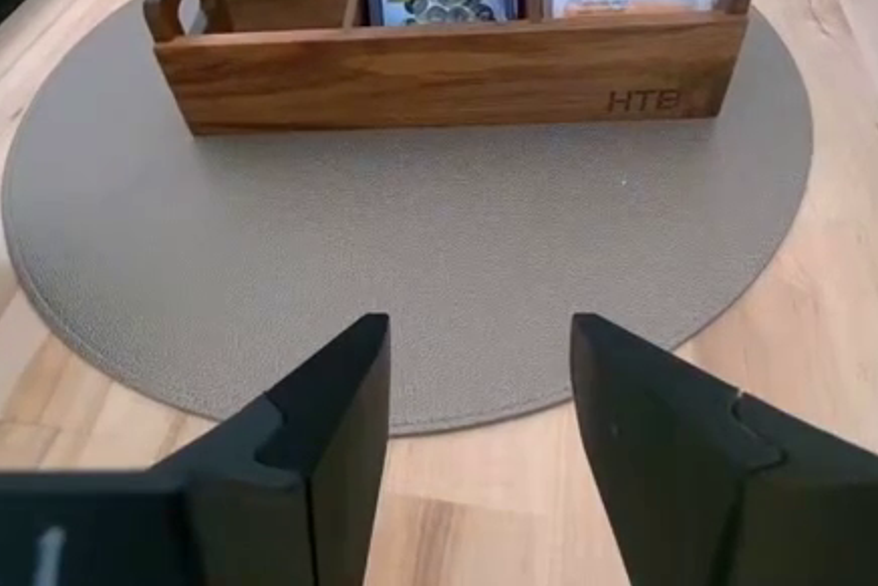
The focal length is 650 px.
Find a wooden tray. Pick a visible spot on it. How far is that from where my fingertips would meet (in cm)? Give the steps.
Where the fingertips would meet: at (484, 347), depth ≈ 11.0 cm
Wooden tray: at (286, 67), depth ≈ 27.4 cm
Forward = object depth - fingertip depth = 27.4 - 11.0 = 16.4 cm
Right of the fingertips ≈ -6.8 cm
Down from the fingertips ≈ -8.9 cm
Total distance = √(forward² + right² + down²) = √(16.4² + (-6.8)² + (-8.9)²) = 19.9 cm
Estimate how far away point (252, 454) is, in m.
0.062
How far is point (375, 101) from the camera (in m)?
0.285
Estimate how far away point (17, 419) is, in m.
0.216
